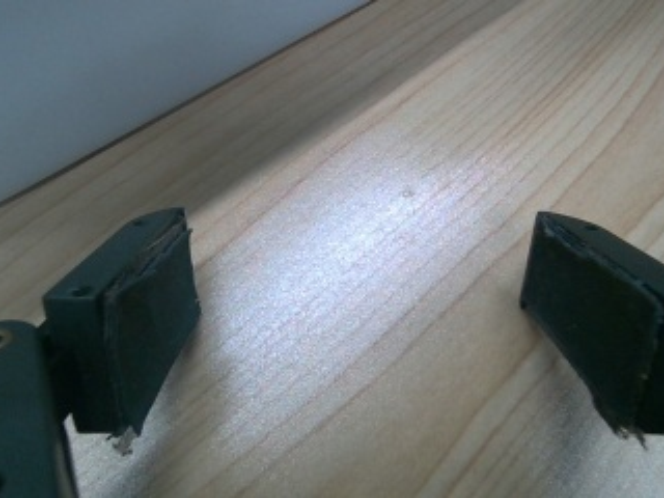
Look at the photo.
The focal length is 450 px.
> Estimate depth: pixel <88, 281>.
0.06 metres
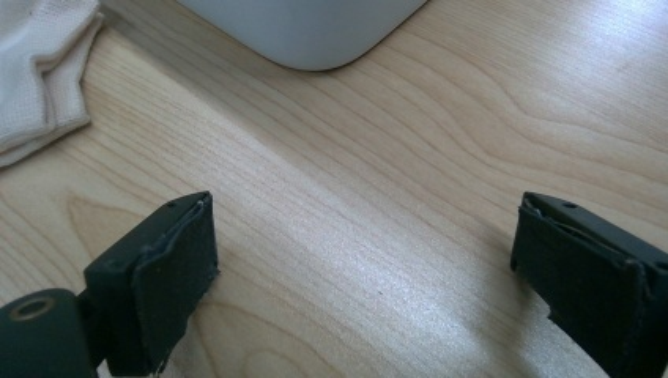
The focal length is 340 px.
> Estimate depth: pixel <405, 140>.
0.12 metres
